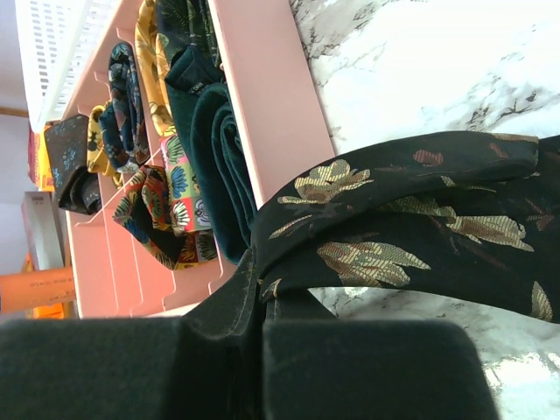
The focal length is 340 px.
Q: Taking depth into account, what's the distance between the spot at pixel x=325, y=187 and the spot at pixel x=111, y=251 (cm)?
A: 28.6
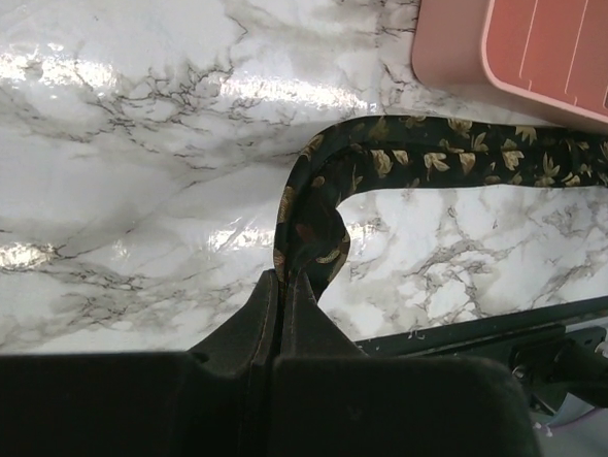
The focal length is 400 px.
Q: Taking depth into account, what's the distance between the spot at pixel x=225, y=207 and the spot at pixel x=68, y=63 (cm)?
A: 13.0
